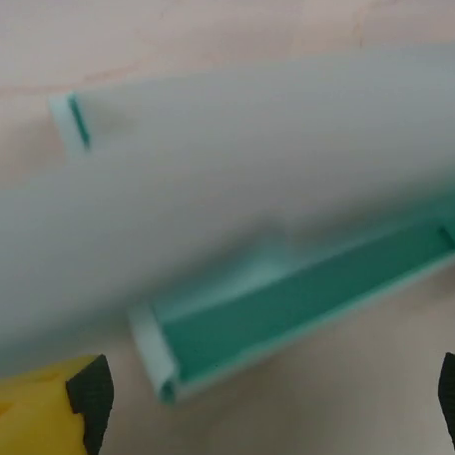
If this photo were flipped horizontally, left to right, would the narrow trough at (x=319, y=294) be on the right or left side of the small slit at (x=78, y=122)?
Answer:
Left
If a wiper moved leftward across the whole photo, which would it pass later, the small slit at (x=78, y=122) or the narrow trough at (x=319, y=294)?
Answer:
The small slit
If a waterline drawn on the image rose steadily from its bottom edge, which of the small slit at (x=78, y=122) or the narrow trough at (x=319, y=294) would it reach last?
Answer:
The small slit
